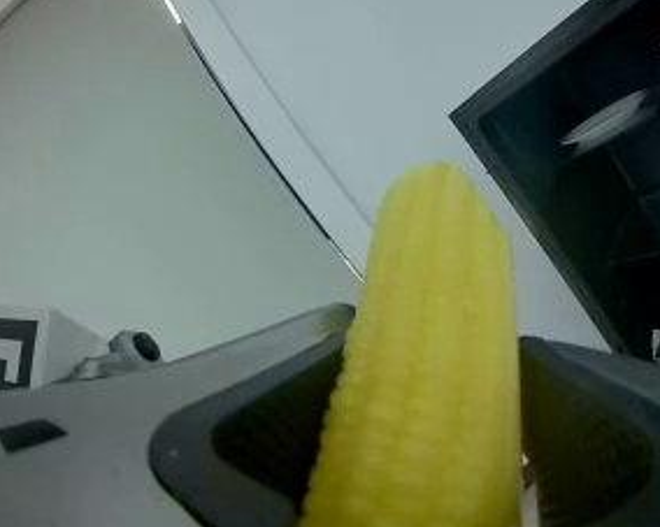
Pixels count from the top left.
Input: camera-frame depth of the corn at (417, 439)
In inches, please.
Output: about 2.9 in
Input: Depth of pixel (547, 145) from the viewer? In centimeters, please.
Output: about 48.1 cm
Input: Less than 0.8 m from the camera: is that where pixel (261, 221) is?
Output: nope
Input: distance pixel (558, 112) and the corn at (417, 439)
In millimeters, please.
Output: about 656 mm
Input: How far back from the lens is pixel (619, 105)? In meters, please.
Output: about 0.403 m
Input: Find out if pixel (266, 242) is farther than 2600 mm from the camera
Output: nope
